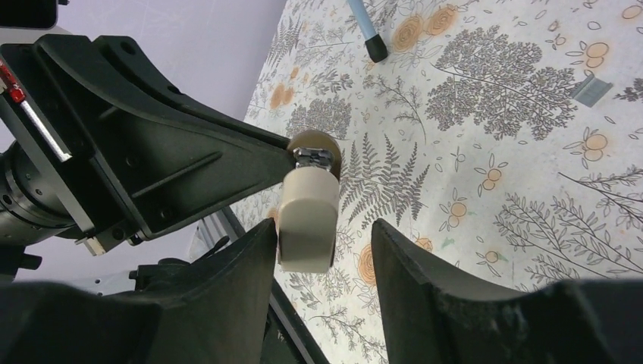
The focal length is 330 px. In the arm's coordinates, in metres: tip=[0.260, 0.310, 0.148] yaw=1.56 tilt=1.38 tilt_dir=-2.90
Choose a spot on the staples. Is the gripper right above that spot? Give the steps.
Staples: at (592, 90)
Going straight down, the gripper lands at: (485, 258)
Gap right in the image ~ 0.087 m
Gap up in the image ~ 0.091 m
Image right, in the arm's axes = (cos(yaw), sin(yaw)) = (cos(1.56), sin(1.56)) = (0.011, 1.000)
Image up, in the arm's axes = (-sin(yaw), cos(yaw)) = (-1.000, 0.011)
Move = gap right * image right + gap up * image up = 0.087 * (0.011, 1.000) + 0.091 * (-1.000, 0.011) = (-0.090, 0.088) m
Target = tip + move = (0.260, 0.310) + (-0.090, 0.088) = (0.170, 0.398) m
Distance to move = sqrt((-0.090)**2 + 0.088**2) = 0.126 m
Lined up (within 0.02 m)? 0.126 >= 0.02, so no
